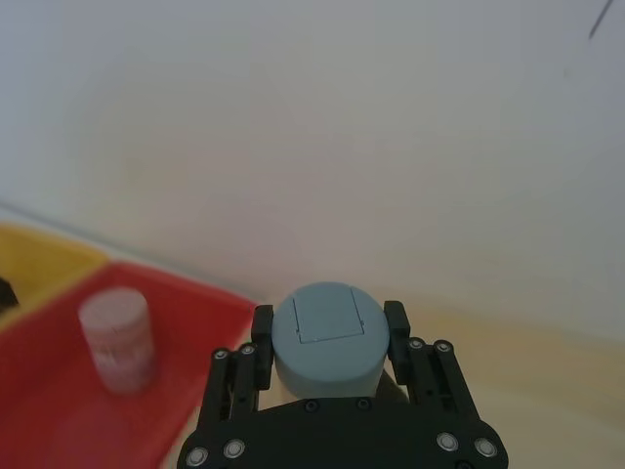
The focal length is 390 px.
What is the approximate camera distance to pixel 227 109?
0.361 metres

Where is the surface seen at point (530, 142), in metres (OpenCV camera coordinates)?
(0.166, -0.071, 0.292)

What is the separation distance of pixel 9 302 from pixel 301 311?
1.242 ft

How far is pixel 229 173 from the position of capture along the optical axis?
39.3cm

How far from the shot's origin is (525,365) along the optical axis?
0.338 meters

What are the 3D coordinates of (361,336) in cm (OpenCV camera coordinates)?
(1.9, 4.1, 15.2)

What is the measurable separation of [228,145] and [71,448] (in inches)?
11.21

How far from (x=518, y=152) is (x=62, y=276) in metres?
0.467

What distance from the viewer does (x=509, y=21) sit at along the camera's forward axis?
0.263 meters

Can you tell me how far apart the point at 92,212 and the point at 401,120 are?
408 mm

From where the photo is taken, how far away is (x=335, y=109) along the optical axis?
32.7cm

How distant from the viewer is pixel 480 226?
1.095 feet

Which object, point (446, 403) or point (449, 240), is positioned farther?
point (449, 240)

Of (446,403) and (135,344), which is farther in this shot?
(135,344)

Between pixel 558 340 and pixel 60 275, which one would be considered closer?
pixel 558 340

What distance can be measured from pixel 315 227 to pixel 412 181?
0.351ft

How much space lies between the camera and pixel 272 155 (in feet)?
1.205

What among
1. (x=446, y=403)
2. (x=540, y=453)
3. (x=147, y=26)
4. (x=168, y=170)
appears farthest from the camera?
(x=168, y=170)

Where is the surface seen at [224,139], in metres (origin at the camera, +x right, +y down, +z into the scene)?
(-0.089, -0.094, 0.377)

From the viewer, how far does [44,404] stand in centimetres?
31.8

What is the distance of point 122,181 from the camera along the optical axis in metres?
0.450

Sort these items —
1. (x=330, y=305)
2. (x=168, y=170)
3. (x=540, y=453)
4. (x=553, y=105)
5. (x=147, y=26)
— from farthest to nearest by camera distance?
(x=168, y=170), (x=147, y=26), (x=540, y=453), (x=553, y=105), (x=330, y=305)

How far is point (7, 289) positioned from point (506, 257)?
0.482m
